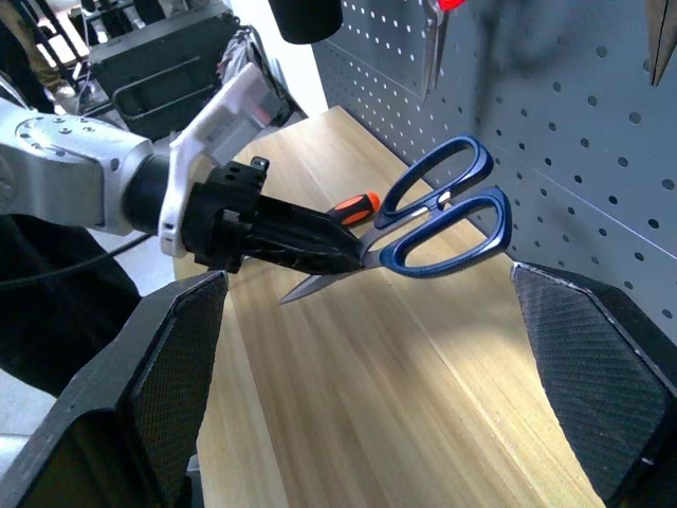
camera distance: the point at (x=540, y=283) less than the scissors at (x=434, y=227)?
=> yes
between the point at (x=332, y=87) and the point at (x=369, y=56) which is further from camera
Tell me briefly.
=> Probably the point at (x=332, y=87).
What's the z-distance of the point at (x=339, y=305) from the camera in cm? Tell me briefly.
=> The camera is 37.3 cm from the point at (x=339, y=305).
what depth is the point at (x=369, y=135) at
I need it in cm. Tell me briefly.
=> Somewhere near 57.1 cm.
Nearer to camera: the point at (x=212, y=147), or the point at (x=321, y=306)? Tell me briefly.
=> That's the point at (x=212, y=147).
